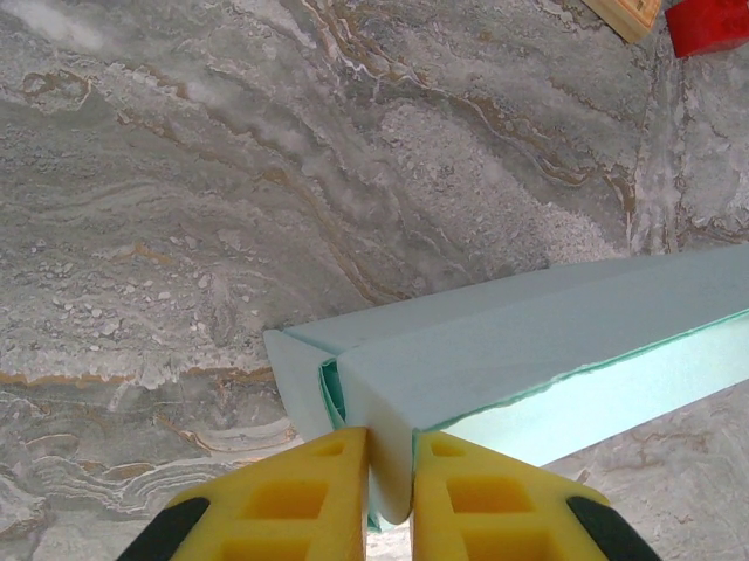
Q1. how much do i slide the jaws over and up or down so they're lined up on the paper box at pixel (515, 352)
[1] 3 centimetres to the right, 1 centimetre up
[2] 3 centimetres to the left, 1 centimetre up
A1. 1

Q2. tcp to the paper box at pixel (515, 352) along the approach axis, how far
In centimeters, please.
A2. 2 centimetres

